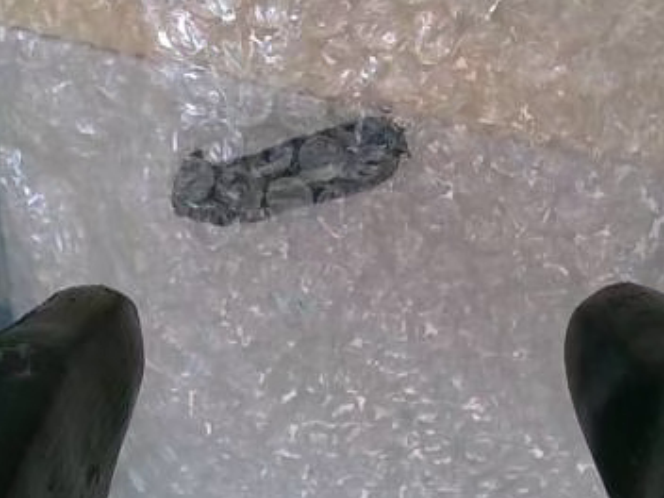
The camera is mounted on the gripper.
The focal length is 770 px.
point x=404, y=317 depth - 18.4 centimeters.
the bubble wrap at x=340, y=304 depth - 18.3 centimeters.
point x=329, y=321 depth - 18.6 centimeters.
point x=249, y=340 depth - 19.1 centimeters.
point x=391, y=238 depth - 17.3 centimeters.
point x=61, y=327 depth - 8.2 centimeters.
